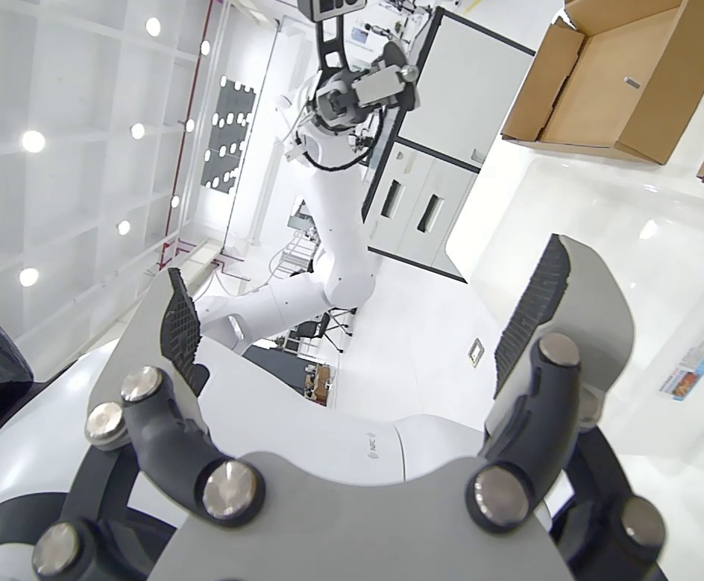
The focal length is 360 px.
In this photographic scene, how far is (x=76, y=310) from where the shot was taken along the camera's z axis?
477.7cm

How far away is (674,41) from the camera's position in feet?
0.967

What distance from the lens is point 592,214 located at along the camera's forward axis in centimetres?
44.0

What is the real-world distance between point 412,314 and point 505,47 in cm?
241.1

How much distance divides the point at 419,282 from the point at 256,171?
3.816m

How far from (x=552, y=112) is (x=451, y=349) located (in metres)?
1.887

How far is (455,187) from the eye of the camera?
110.7 cm

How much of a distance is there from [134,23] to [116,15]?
268 millimetres

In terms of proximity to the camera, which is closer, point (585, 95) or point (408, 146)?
point (585, 95)

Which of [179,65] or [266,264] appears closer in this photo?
[179,65]

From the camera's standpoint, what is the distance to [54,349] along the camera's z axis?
15.237 ft

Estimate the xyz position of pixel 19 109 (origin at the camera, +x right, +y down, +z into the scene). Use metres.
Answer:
(-2.968, -1.587, 2.992)

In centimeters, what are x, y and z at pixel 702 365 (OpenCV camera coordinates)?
(25.0, 5.7, 23.6)

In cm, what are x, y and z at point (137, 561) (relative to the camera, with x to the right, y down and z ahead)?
(-3.8, 4.9, 6.8)

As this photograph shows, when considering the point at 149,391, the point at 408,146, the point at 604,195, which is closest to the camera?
the point at 149,391

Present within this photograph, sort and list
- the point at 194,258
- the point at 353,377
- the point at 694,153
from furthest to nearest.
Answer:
the point at 194,258 > the point at 353,377 > the point at 694,153

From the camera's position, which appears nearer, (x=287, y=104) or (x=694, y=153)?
(x=694, y=153)

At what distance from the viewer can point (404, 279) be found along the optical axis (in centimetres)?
359.4

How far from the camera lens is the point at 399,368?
3.056 m

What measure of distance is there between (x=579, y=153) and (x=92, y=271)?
18.845 ft

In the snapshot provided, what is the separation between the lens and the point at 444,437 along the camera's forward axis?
17.54 inches

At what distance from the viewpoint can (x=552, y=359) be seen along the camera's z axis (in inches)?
2.85

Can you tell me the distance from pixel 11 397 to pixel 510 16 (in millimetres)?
3716
